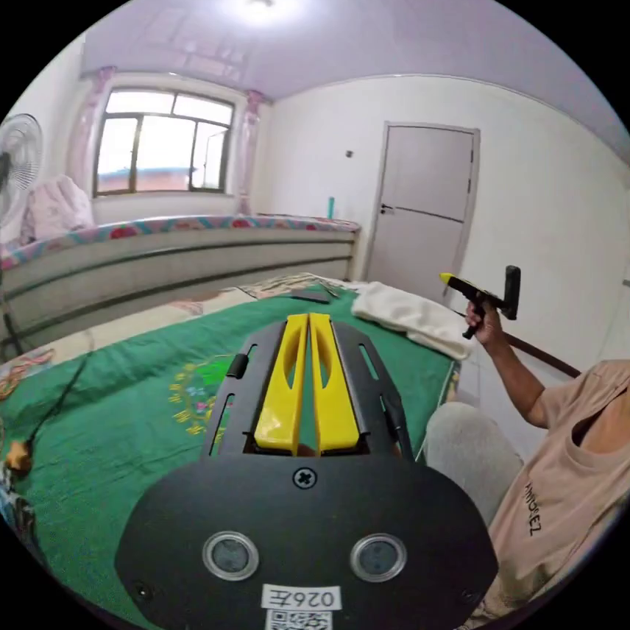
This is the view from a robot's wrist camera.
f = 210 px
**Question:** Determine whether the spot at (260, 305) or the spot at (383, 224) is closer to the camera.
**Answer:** spot at (260, 305)

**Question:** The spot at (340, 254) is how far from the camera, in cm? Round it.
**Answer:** 266

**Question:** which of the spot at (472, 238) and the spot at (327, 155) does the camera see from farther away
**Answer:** spot at (327, 155)

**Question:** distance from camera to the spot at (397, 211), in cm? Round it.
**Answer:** 226

